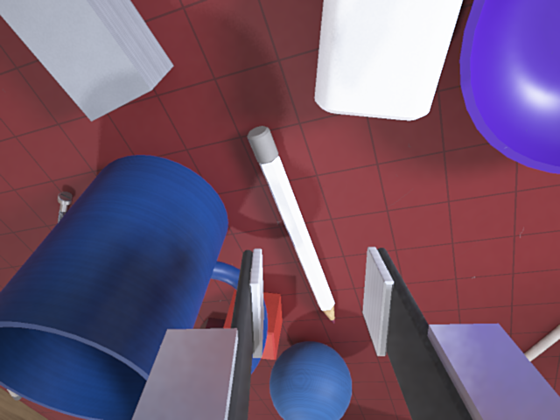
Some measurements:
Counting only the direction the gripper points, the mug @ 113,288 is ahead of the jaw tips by 2.6 cm.
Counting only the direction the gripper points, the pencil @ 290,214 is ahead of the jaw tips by 8.8 cm.
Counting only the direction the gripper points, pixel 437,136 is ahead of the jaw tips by 7.3 cm.
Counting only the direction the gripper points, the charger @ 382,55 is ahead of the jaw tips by 3.3 cm.
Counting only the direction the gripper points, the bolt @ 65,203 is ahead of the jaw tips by 11.3 cm.
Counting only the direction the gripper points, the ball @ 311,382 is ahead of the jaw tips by 9.5 cm.
